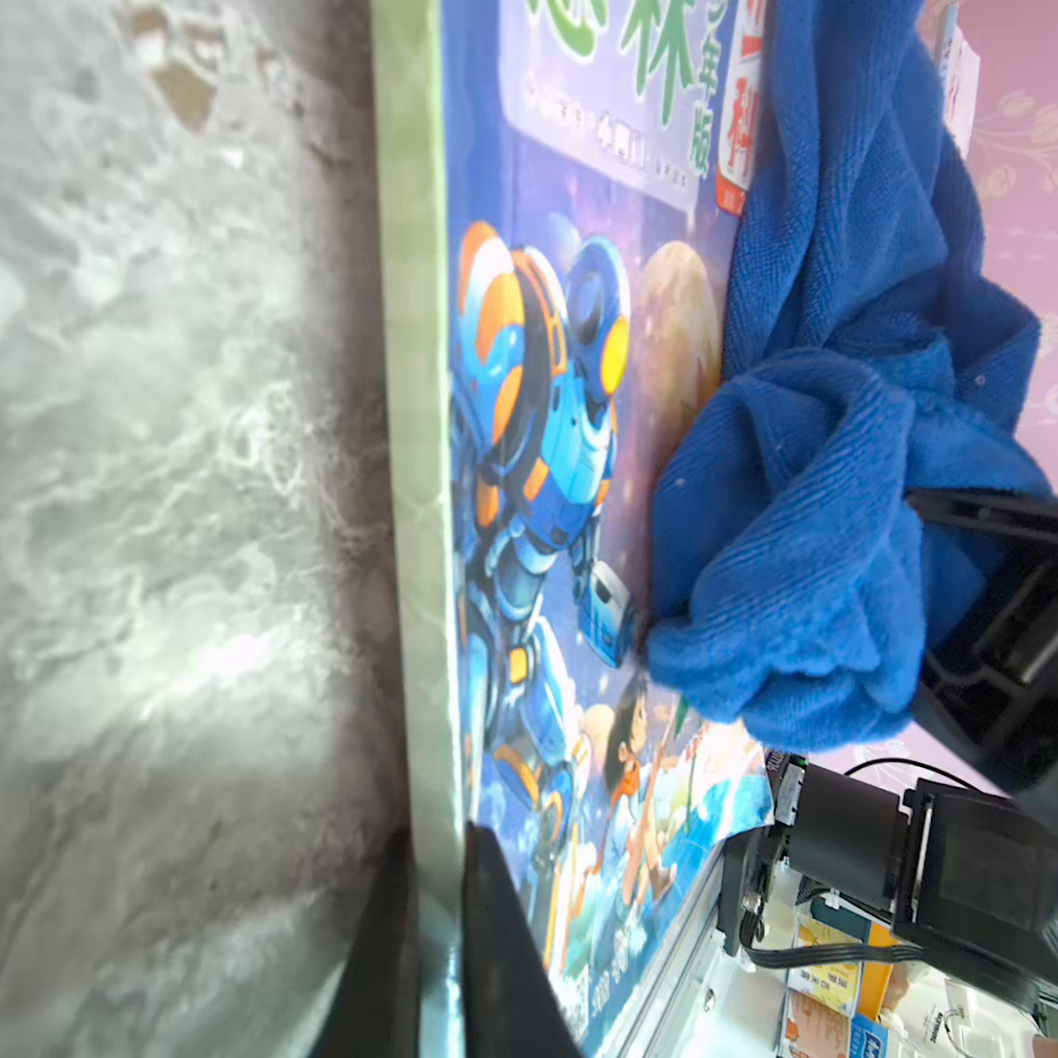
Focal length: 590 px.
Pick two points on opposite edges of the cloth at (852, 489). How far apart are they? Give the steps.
Real span ~ 18.8 cm
Opposite edges: (790, 749), (942, 118)
Span in the image = sqrt((942 - 790)**2 + (749 - 118)**2) = 649 px
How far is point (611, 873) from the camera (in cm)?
17.2
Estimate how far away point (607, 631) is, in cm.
14.2
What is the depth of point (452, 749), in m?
0.086
